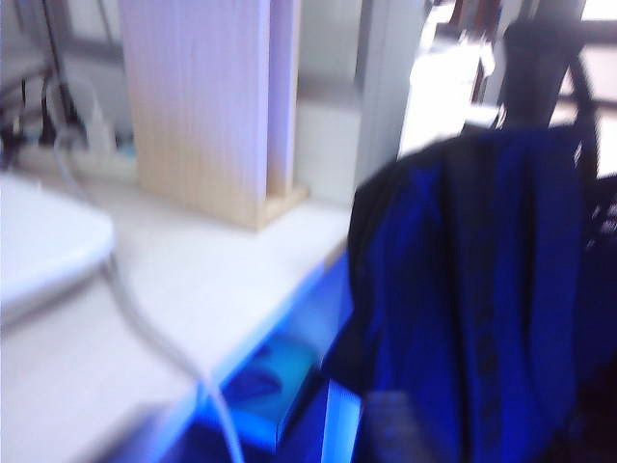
the backpack near (482,290) vs the spot at pixel (56,23) farther	the spot at pixel (56,23)
Euclidean the spot at pixel (67,38)–the desk near (194,280)	553 mm
the desk near (194,280) depth (from camera)	438 mm
the spot at pixel (38,415) depth value	298 mm
measured depth of the spot at pixel (514,109)	702 mm
larger camera distance the spot at pixel (67,38) or the spot at pixel (63,327)	the spot at pixel (67,38)
